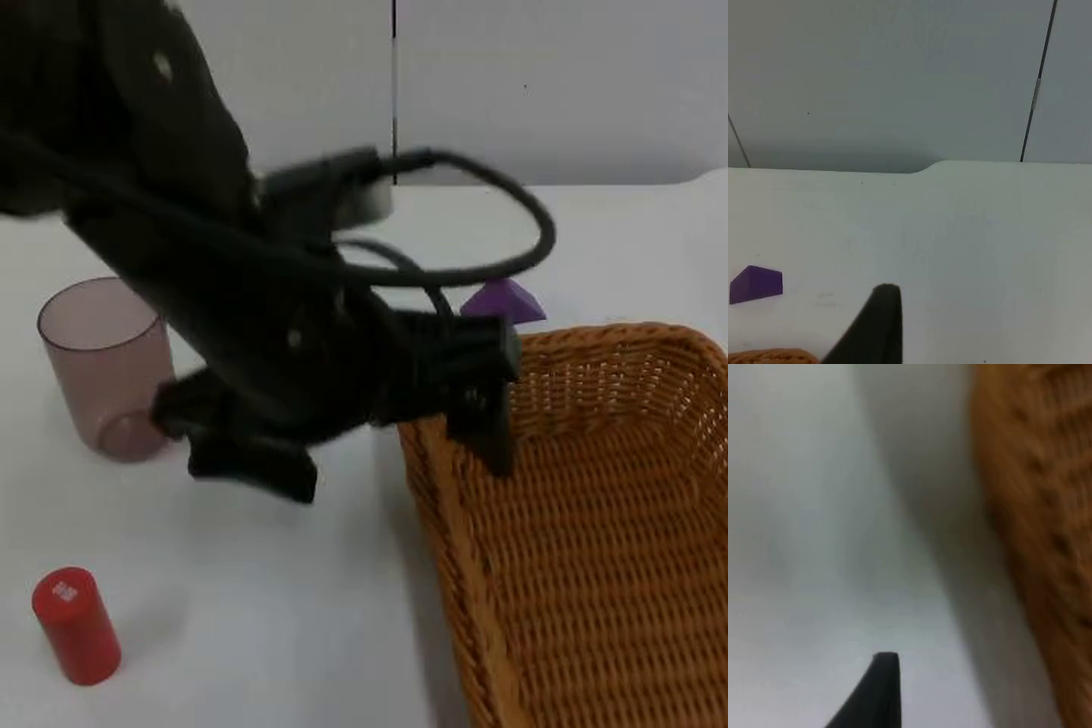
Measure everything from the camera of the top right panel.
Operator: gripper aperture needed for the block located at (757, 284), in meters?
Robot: 0.039 meters
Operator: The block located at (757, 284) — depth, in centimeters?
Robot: 54.7 centimeters
